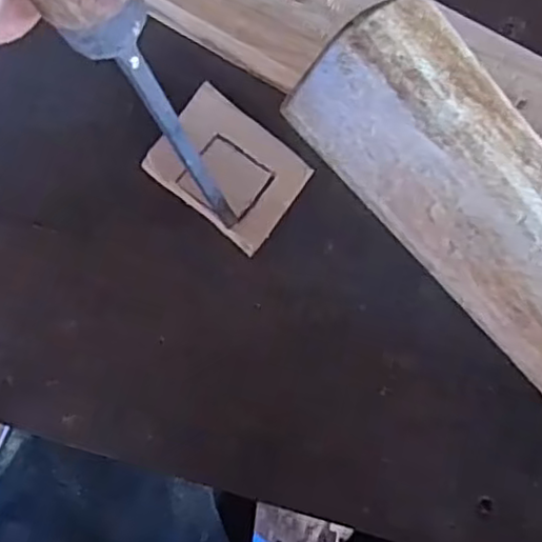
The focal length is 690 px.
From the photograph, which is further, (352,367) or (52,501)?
(52,501)

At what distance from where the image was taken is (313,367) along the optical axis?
0.269m

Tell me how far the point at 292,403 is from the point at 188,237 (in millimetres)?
76

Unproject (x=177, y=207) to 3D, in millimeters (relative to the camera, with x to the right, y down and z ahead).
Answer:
(-38, -26, 282)

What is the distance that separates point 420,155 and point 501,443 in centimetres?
12.3

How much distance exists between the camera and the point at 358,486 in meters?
0.266

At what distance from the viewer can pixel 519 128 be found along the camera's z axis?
21.0cm

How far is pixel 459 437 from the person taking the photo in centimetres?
26.6

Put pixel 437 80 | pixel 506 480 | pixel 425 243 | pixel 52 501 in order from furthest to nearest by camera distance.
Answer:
pixel 52 501 > pixel 506 480 > pixel 425 243 > pixel 437 80

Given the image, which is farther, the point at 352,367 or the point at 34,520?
the point at 34,520

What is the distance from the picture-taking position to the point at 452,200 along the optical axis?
0.203 meters

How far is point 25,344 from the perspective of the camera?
0.906 feet

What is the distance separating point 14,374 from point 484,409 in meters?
0.179

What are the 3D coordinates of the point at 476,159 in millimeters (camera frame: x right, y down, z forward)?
(59, -32, 195)

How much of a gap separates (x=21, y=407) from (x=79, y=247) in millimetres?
64

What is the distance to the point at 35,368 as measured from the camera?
0.274 m

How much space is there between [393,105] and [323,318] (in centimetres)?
10.2

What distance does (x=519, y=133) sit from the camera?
20.9 centimetres

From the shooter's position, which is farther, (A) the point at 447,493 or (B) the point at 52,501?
(B) the point at 52,501

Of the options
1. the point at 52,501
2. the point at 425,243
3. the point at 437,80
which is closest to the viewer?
the point at 437,80

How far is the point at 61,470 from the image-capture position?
39.4cm

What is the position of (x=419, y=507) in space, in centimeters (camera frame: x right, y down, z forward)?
(5.4, 8.5, 26.5)

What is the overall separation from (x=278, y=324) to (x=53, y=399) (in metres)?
0.090
